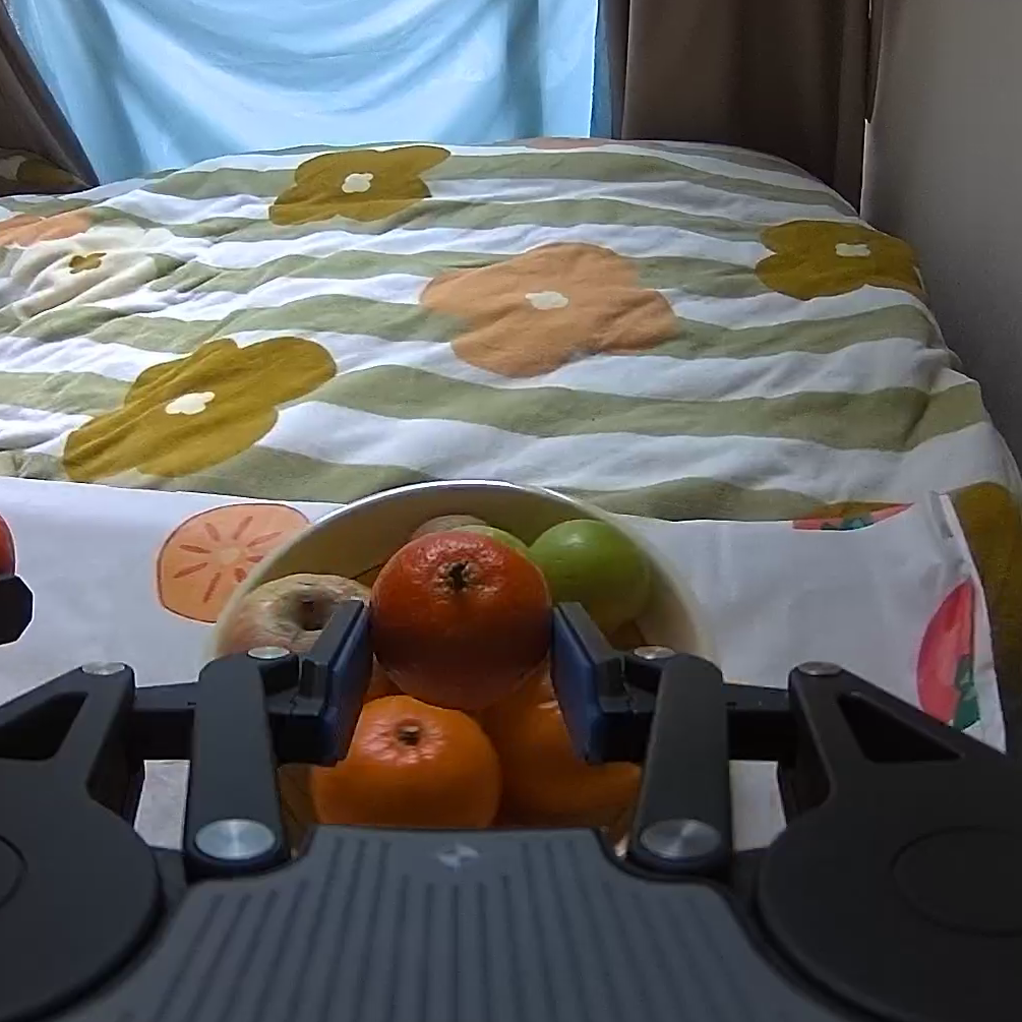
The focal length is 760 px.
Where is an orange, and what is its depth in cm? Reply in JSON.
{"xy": [458, 606], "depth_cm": 12.7}
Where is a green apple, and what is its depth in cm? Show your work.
Position in the image: (588, 560)
Edges: (568, 521), (622, 623)
Span in the image = √((622 - 568)² + (623 - 521)²) = 115 px
Physical span ≈ 4.7 cm
Depth = focal length · physical span / span in the image = 760 · 4.7 / 115 = 31.1 cm
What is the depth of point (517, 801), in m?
0.24
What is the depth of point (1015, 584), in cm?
48.9
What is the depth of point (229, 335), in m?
0.87
